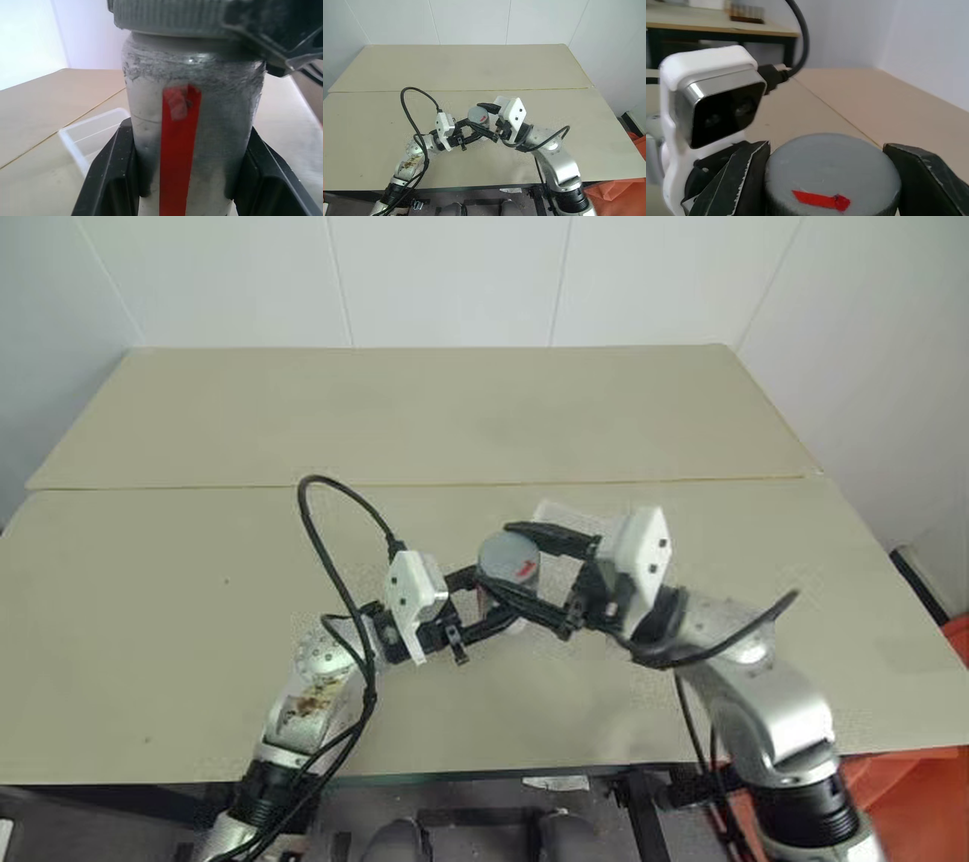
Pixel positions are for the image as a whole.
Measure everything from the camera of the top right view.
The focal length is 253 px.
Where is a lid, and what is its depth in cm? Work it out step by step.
Position in the image: (832, 189)
Edge pixels: (765, 188), (899, 188)
Apparent size = 899 − 765 = 134 px
Real size ≈ 4.2 cm
Depth = focal length × real size / apparent size = 253 × 4.2 / 134 = 7.9 cm
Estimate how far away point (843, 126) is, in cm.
50.1
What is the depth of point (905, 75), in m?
0.834
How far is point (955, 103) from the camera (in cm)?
70.7
